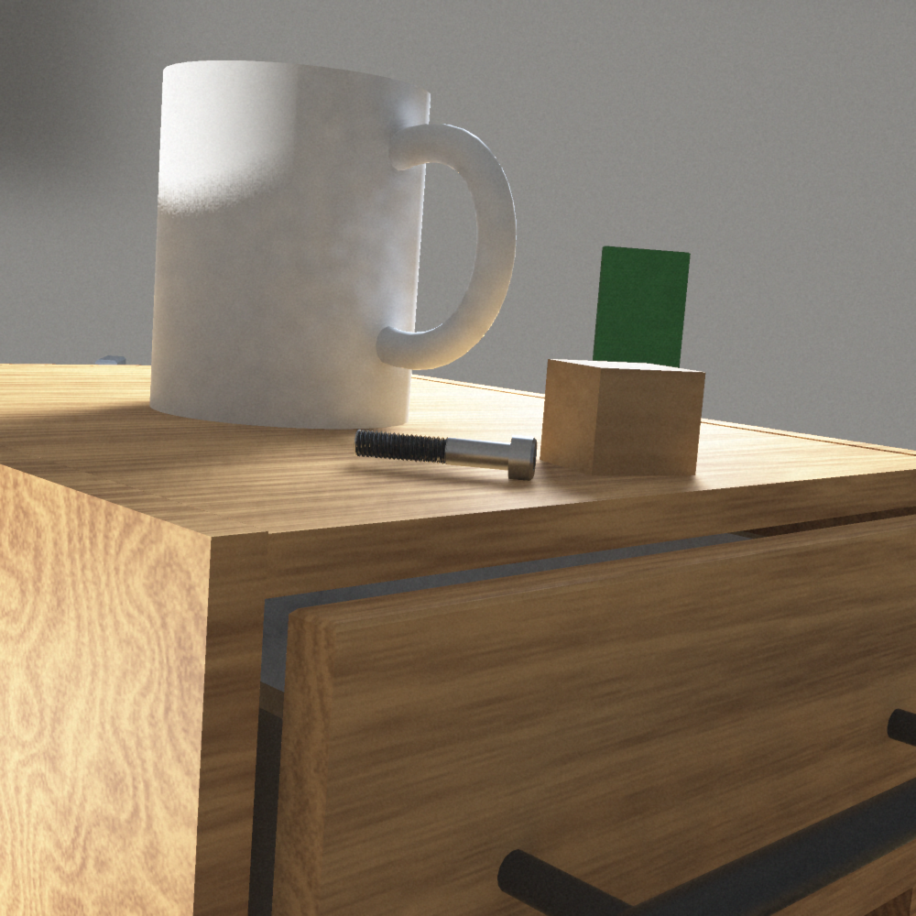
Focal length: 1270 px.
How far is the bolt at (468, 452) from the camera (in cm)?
27.2
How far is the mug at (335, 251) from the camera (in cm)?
32.2
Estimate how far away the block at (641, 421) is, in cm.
28.9
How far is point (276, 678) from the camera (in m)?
0.486
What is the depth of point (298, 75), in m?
0.317
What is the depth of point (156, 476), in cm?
23.9
